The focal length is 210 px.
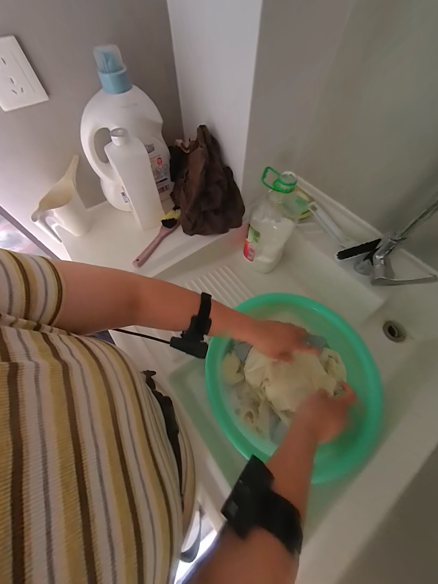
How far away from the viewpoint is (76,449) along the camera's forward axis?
0.163m

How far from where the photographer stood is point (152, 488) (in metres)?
0.190

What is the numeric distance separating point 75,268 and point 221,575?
373mm

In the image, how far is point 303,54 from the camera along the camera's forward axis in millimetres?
402

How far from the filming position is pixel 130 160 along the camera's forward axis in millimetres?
460

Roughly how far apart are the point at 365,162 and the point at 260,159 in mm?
280

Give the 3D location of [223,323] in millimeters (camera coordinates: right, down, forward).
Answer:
(7, 61, 411)

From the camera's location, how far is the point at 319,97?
0.475 meters

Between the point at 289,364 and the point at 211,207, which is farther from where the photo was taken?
the point at 211,207

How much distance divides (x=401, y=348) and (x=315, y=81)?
0.677 m

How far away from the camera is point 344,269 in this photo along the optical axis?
0.581 metres

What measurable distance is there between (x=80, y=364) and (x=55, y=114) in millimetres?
588

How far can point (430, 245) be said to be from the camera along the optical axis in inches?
19.46

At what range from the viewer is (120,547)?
0.496 ft

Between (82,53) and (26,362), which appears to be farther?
(82,53)

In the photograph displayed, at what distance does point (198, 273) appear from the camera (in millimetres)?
626

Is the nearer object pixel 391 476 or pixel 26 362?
pixel 26 362

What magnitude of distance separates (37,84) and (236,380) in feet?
2.356

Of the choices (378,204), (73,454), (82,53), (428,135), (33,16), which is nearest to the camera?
(73,454)

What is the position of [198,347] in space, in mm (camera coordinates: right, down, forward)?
(-39, 102, 392)

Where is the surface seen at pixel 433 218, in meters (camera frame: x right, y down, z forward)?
(0.464, -0.160, 0.467)

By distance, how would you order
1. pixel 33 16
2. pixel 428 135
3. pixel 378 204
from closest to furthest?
1. pixel 33 16
2. pixel 428 135
3. pixel 378 204

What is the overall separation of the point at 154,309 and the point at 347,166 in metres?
0.636
